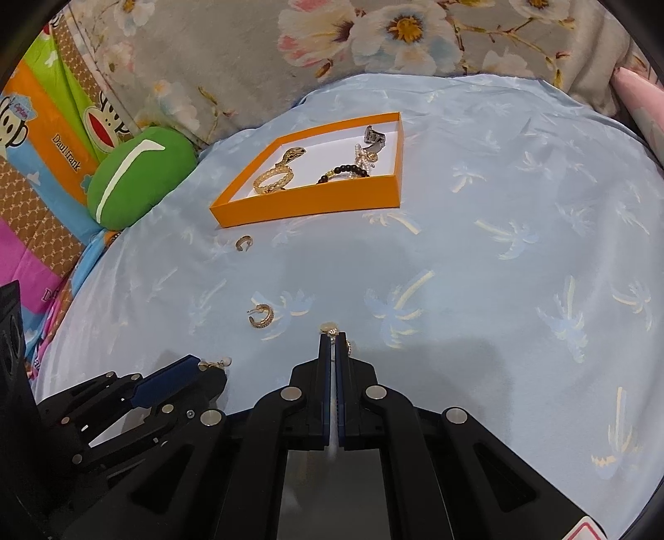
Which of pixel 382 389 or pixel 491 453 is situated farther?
pixel 382 389

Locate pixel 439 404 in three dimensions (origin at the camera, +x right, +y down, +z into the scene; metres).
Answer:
(0.050, 0.059, 0.104)

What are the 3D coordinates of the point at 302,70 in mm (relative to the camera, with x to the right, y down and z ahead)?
(-68, -451, 418)

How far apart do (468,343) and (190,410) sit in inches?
5.91

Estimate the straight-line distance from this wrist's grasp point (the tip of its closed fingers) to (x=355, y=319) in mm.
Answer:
28

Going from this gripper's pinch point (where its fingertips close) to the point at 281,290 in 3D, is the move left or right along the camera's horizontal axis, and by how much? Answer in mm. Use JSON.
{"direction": "left", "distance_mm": 39}

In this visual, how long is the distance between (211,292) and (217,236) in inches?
3.65

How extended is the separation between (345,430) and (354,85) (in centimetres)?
55.9

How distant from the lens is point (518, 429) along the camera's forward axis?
0.081m

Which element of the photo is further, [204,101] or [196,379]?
[204,101]

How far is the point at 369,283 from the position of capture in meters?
0.165

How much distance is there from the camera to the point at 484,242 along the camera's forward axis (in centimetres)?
15.6

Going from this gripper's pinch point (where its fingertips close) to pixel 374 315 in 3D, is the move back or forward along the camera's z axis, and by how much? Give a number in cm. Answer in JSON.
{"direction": "forward", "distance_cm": 1.9}

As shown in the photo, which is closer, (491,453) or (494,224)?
(491,453)

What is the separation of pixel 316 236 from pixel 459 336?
0.460ft

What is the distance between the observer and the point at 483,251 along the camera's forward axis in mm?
152

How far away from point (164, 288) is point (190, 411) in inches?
7.34

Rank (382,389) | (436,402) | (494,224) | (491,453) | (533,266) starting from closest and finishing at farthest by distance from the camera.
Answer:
(491,453) < (382,389) < (436,402) < (533,266) < (494,224)

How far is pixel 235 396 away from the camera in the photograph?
0.138m

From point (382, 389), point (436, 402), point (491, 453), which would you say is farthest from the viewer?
point (436, 402)

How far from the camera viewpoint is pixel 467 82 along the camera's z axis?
0.338 metres

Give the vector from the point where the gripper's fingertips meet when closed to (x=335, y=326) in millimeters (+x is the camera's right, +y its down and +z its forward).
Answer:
(0, -9, 19)

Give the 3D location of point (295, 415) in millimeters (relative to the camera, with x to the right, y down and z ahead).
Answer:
(-12, 42, 72)

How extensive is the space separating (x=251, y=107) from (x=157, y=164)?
0.284 meters

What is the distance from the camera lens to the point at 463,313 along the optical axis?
0.130m

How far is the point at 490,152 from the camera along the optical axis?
0.765ft

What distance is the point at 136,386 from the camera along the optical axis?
0.107 metres
